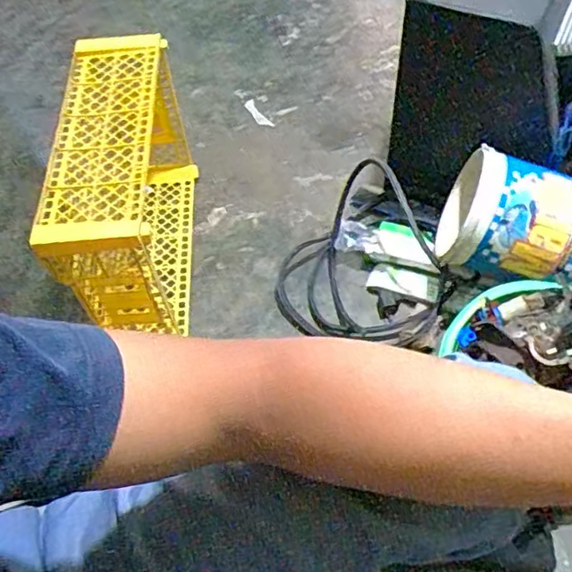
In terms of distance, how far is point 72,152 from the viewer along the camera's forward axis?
0.806 m

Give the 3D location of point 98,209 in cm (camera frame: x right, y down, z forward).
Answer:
(-23.7, -9.6, 75.2)

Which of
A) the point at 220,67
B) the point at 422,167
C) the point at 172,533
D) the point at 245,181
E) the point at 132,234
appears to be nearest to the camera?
the point at 172,533

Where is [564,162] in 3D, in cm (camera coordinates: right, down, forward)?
(44.0, -19.4, 94.0)

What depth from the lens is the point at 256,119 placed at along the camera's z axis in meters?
1.263

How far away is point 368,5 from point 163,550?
54.11 inches

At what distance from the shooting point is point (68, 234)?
2.371 ft

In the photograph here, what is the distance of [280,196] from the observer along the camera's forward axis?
1161mm

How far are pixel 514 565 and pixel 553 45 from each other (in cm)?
70.6

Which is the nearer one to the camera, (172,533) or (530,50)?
(172,533)

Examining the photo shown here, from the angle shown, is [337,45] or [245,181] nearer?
[245,181]

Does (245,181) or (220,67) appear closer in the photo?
(245,181)

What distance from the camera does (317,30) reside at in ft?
4.657

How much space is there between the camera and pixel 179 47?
143.1cm

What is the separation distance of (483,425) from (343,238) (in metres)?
0.750

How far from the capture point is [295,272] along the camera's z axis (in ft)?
3.439

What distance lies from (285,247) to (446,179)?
0.302 meters

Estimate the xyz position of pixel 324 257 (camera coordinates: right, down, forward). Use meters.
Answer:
(0.068, -0.050, 1.047)

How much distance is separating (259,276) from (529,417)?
2.539 ft

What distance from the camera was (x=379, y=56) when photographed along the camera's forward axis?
1370mm

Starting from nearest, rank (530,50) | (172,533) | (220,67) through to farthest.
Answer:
(172,533) → (530,50) → (220,67)

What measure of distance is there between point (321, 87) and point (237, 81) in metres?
0.192

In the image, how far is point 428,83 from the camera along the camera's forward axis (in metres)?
0.921
